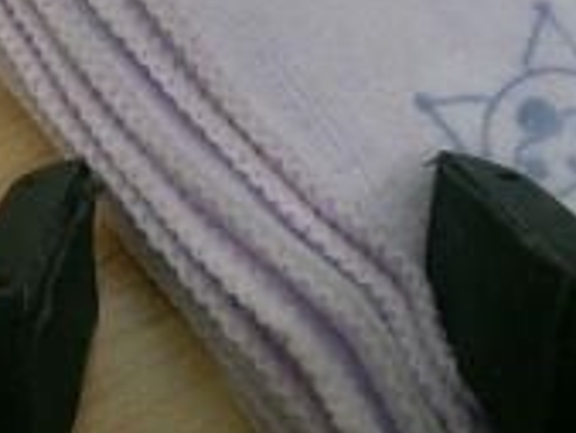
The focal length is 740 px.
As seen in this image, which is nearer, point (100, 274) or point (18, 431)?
point (18, 431)

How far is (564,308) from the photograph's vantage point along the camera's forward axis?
72mm

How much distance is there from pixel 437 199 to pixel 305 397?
28 millimetres

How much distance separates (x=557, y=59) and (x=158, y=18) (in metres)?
0.05

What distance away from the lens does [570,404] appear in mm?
75

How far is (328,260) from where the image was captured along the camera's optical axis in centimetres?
8.7

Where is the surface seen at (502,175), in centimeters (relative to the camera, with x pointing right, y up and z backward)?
(2.4, 0.5, -8.9)

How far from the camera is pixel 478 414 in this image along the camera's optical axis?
8.8cm

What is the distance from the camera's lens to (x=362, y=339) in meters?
0.09

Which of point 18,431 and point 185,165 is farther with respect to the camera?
point 185,165

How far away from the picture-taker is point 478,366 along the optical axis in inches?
3.34

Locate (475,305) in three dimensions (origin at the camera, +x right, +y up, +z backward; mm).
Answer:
(20, -10, -85)

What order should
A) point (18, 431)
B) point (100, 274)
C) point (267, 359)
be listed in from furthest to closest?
point (100, 274) > point (267, 359) > point (18, 431)

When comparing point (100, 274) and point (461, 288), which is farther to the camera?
point (100, 274)

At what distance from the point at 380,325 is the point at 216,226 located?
0.02 meters

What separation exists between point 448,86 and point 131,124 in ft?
0.14

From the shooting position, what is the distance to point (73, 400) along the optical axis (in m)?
0.08

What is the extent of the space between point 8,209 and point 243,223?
2.7 cm

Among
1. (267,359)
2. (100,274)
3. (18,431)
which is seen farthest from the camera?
(100,274)

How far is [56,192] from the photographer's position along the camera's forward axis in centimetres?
8.2

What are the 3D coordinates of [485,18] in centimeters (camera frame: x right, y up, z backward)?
(2.6, 2.7, -10.3)

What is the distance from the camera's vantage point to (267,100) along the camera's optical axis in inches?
3.62
